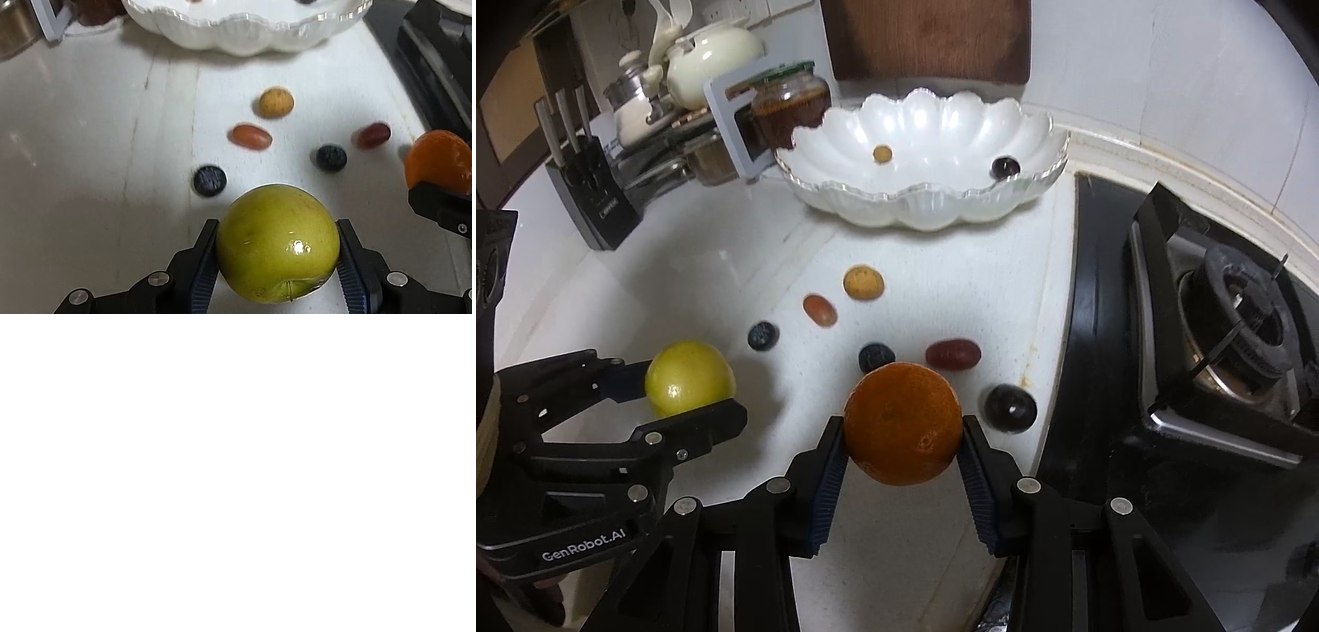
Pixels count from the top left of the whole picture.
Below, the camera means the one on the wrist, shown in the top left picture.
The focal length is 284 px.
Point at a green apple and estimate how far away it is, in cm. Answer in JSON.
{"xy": [278, 244], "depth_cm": 8.9}
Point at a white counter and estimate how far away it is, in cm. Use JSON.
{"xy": [50, 209], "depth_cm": 16.1}
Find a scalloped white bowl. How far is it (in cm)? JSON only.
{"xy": [244, 29], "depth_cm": 19.4}
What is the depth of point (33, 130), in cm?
19.5
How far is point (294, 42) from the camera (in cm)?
22.9
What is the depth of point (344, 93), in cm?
25.4
